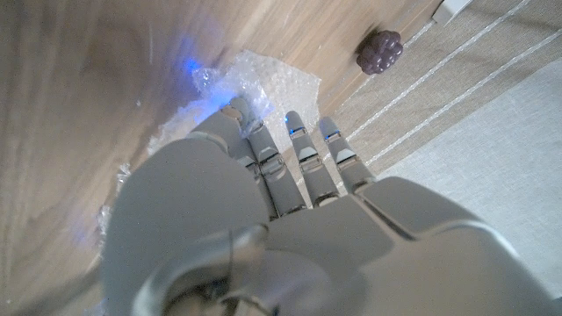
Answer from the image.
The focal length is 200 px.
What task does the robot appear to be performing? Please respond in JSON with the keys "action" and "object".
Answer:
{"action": "reaching for or handling", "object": "bubble wrap"}
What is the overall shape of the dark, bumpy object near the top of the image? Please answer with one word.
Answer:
Round
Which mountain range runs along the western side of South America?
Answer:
The Andes
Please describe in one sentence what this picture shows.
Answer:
A grey robotic hand is positioned over clear bubble wrap on a wooden surface, with a dark purple, bumpy object and a striped beige fabric nearby.
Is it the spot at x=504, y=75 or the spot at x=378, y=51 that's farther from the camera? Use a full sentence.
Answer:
Between the spot at x=504, y=75 and the spot at x=378, y=51, the greater distance from the camera belongs to the spot at x=504, y=75.
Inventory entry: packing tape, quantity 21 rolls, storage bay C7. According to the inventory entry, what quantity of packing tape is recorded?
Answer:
The recorded quantity of packing tape is 21 rolls.
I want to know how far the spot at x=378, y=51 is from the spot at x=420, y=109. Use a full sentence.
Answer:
The actual distance between the spot at x=378, y=51 and the spot at x=420, y=109 is close to 422 mm.
